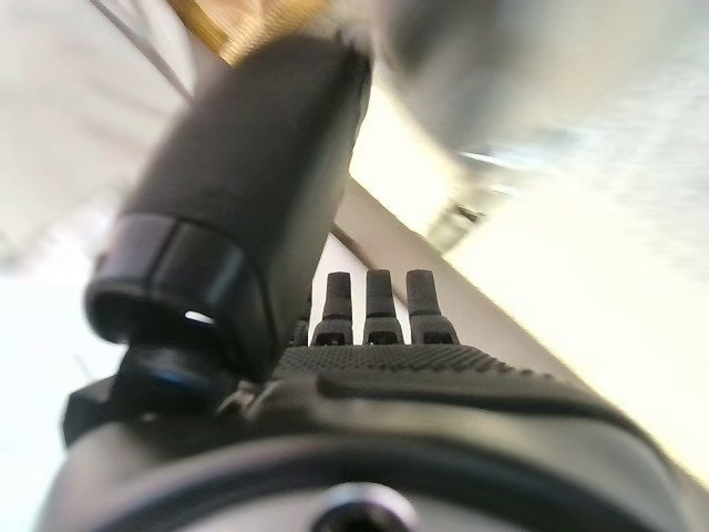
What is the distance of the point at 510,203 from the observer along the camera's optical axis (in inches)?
21.87

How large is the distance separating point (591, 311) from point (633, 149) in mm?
255

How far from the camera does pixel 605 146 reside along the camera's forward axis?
51.0 cm

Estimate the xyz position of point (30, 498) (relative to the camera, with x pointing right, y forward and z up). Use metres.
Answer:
(-0.204, 0.225, -0.161)

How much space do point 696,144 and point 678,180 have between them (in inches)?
2.16

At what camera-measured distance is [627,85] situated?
495 mm

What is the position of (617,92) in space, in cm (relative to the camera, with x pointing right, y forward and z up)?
(43.6, 49.9, 25.8)

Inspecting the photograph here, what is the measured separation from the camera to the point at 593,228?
523 mm

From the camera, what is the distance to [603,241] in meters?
0.520

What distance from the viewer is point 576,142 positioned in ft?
1.708

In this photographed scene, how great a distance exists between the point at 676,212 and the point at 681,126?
4.90 inches

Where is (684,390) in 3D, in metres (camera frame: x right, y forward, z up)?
(0.549, 0.505, -0.195)

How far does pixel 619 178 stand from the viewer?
507 millimetres

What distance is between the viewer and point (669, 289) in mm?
498

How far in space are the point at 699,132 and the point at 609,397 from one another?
421 mm

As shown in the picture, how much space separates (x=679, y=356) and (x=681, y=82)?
1.336 feet

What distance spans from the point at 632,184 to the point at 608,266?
0.127m

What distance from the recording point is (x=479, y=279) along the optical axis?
582 millimetres
